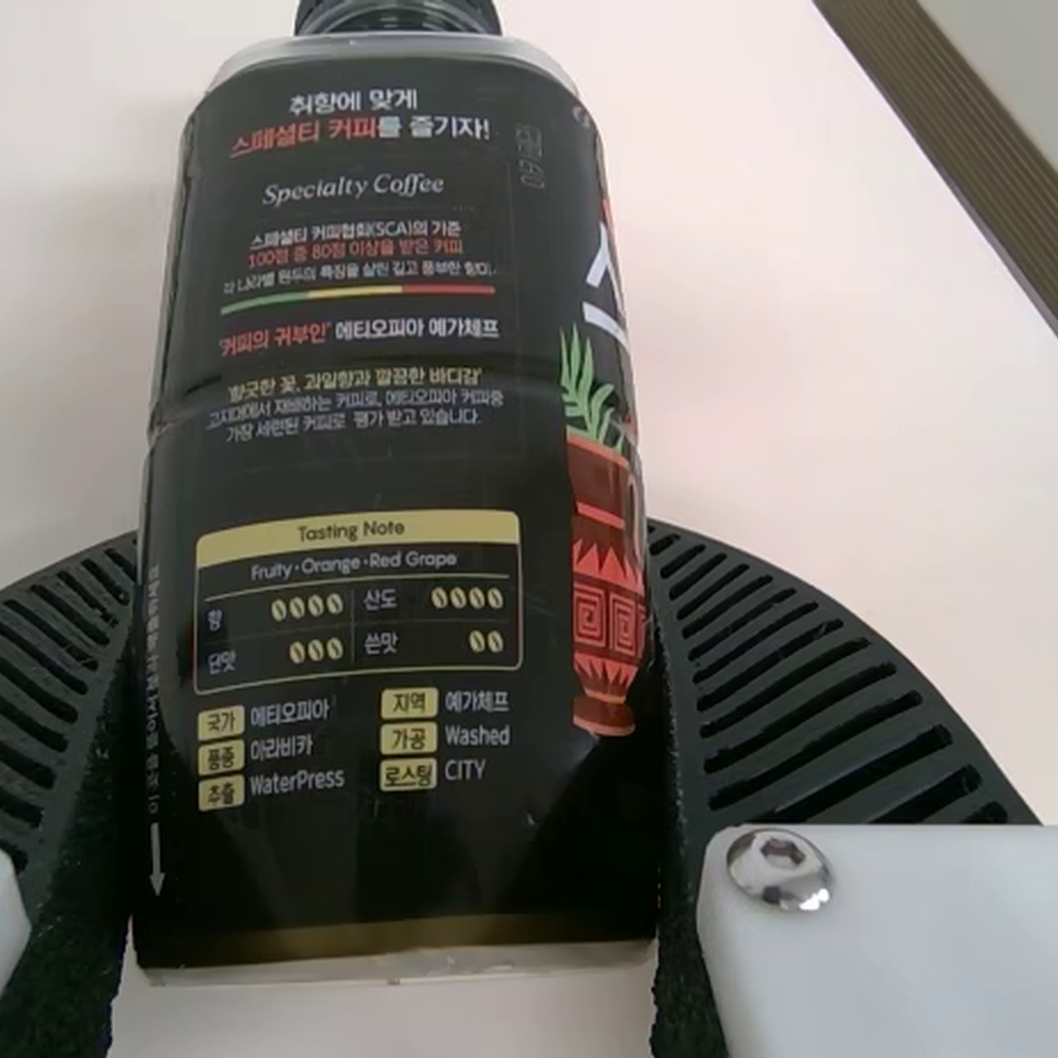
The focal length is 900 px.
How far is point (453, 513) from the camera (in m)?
0.089
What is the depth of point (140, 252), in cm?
19.8
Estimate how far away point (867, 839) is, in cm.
6.5
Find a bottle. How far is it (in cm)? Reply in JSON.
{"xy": [398, 775], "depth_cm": 8.2}
